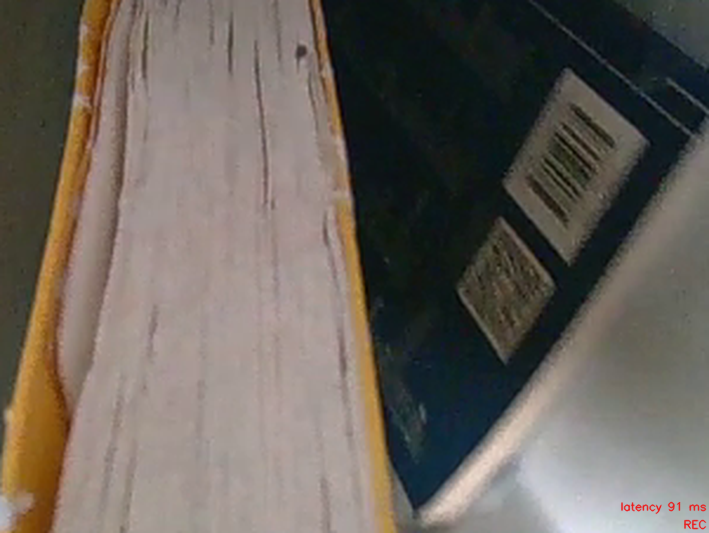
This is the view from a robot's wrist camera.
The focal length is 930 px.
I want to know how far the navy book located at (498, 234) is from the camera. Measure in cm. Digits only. 21.0
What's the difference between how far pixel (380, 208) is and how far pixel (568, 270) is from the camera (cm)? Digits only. 4.9
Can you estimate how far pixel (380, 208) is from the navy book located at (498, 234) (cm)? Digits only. 4.2
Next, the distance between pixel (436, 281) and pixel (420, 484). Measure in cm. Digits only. 4.8
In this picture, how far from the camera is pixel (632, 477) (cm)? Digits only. 18.5
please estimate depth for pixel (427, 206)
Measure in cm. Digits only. 22.9
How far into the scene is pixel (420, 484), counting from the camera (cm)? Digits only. 22.8
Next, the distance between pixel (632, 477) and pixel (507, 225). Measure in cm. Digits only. 5.7
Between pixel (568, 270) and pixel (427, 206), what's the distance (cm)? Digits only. 4.5
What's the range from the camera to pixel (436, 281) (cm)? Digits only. 22.6
